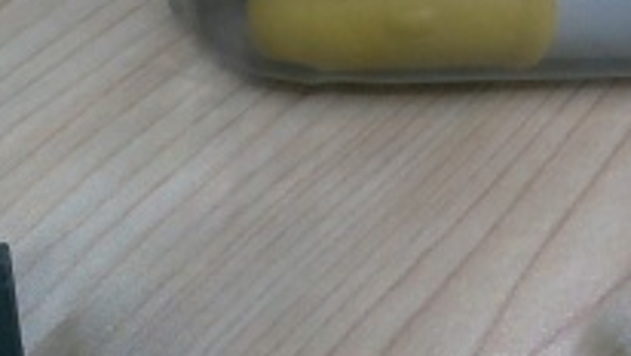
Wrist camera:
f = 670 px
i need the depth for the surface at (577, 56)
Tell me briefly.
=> The distance from the camera to the surface at (577, 56) is 11.7 cm.
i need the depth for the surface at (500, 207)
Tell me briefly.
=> The distance from the camera to the surface at (500, 207) is 11.3 cm.
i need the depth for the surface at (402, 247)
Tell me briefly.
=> The distance from the camera to the surface at (402, 247) is 10.8 cm.
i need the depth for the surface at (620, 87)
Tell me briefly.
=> The distance from the camera to the surface at (620, 87) is 12.7 cm.
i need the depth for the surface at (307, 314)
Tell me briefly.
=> The distance from the camera to the surface at (307, 314) is 10.1 cm.
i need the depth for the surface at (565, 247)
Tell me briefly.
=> The distance from the camera to the surface at (565, 247) is 11.0 cm.
